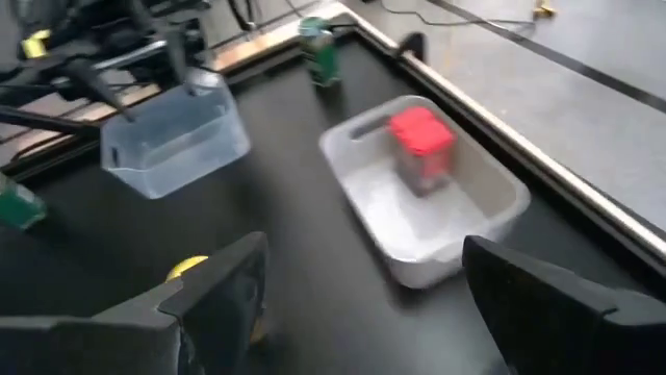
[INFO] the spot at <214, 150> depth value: 514 millimetres.
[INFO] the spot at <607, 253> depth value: 339 millimetres.
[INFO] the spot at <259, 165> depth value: 528 millimetres.
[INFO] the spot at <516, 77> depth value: 1903 millimetres.
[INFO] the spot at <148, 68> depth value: 431 millimetres.
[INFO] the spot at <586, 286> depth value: 69 millimetres.
